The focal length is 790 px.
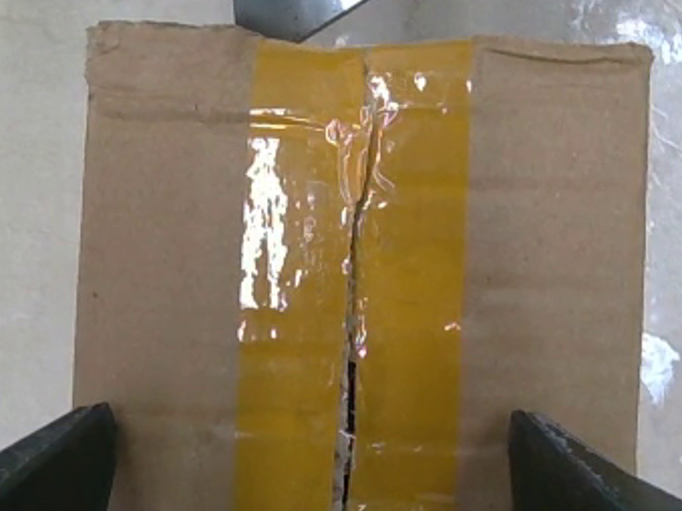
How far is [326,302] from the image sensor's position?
0.147m

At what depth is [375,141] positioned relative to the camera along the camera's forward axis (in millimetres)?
150

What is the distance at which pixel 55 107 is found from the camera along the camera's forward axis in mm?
301

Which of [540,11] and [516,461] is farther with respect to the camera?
[540,11]

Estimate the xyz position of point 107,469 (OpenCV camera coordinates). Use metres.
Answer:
(-0.042, 0.039, 0.141)

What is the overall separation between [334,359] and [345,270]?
1.7 centimetres

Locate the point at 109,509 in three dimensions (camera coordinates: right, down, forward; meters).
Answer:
(-0.043, 0.048, 0.145)

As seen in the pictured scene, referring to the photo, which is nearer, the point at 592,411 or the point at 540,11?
the point at 592,411

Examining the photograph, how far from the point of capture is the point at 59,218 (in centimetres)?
29.8

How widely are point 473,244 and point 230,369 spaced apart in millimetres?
52

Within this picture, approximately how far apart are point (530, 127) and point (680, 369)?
0.167 meters

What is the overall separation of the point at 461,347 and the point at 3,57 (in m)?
0.236

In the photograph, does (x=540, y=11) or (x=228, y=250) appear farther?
(x=540, y=11)

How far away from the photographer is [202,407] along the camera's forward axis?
146 millimetres

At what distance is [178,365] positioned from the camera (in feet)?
0.481

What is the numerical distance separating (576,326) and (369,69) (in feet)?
0.207

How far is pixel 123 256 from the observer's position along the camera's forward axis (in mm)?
148

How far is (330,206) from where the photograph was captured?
149 millimetres

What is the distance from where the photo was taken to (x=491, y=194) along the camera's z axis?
150mm

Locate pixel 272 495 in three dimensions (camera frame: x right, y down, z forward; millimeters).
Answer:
(-13, 45, 145)
